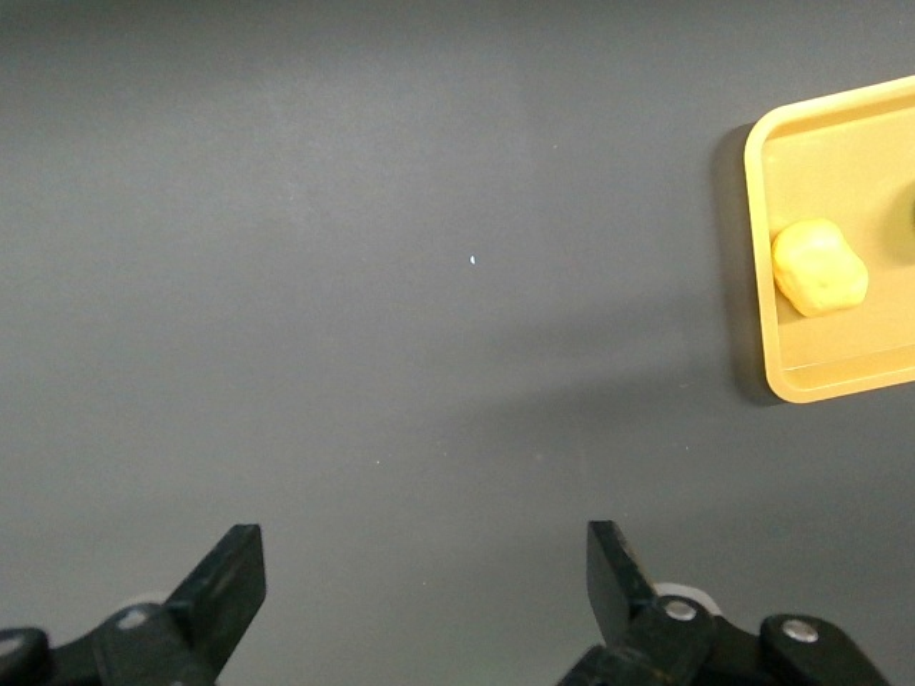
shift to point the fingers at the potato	right: 31.0 centimetres, up: 10.3 centimetres
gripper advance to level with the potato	30.7 centimetres
